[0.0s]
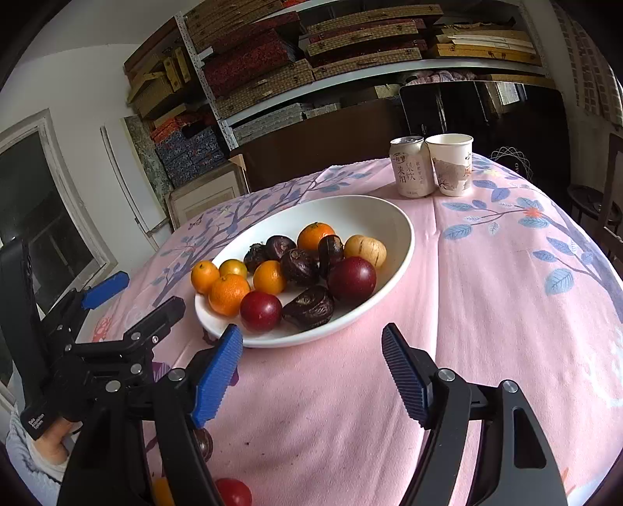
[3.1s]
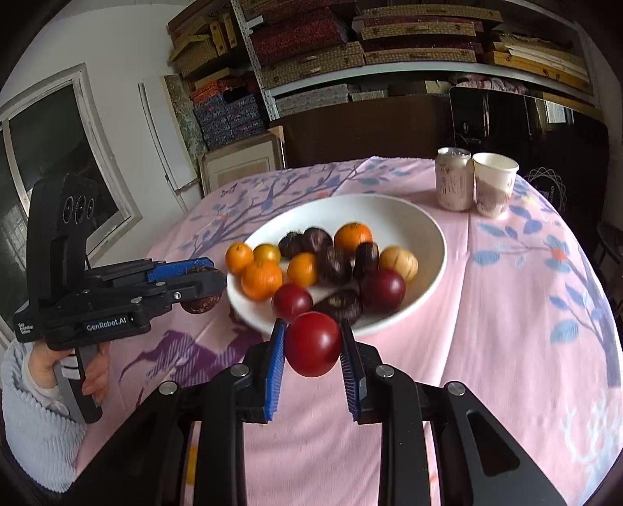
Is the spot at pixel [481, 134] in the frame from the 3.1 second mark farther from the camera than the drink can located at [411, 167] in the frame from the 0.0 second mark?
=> Yes.
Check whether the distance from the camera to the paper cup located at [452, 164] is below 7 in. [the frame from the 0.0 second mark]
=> No.
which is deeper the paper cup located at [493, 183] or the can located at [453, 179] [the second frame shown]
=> can
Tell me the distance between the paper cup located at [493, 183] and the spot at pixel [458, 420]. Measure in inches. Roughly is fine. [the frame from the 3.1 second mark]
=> 13
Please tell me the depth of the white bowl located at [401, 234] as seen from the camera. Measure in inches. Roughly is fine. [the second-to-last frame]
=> 9
